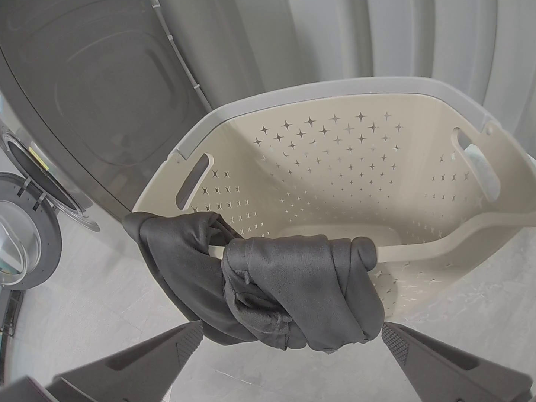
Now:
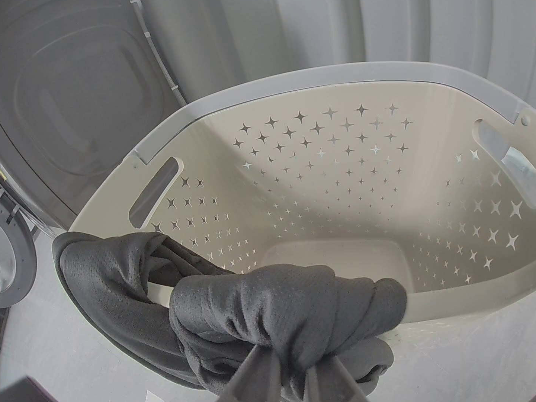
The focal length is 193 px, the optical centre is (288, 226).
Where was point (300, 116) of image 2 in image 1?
[310, 121]
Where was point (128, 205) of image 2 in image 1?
[175, 192]
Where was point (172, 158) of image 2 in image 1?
[204, 154]
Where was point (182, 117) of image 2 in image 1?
[211, 120]
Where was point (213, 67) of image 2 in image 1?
[230, 66]
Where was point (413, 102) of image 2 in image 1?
[404, 110]
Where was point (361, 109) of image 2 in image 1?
[361, 116]
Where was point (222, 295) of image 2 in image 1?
[260, 248]
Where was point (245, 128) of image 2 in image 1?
[264, 129]
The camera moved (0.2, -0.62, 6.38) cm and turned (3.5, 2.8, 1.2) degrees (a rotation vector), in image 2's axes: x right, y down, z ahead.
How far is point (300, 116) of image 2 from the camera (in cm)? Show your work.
Match in image 1: (310, 121)
Lens distortion: too large to triangulate
Estimated depth ≈ 23.7 cm
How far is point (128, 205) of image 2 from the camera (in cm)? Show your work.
Match in image 1: (175, 192)
Lens distortion: too large to triangulate
Estimated depth ≈ 16.2 cm
